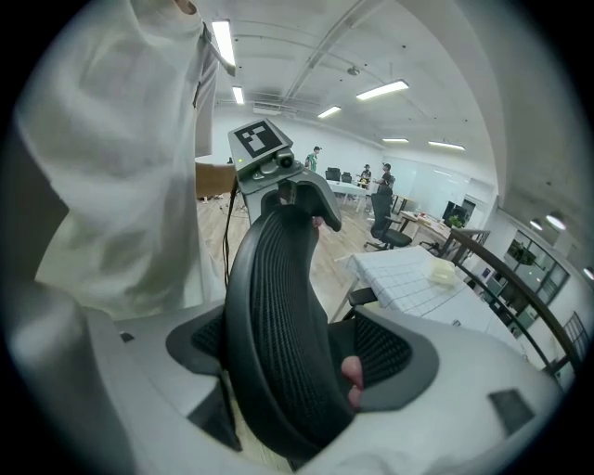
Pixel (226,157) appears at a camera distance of 4.25 m.
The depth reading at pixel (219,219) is 2.47 m.
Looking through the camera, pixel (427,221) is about 1.74 m away.
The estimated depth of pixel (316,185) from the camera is 0.21 m.
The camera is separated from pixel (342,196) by 4.61 m.
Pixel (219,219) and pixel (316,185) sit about 2.73 m from each other.
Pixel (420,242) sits 2.75 m from the camera.
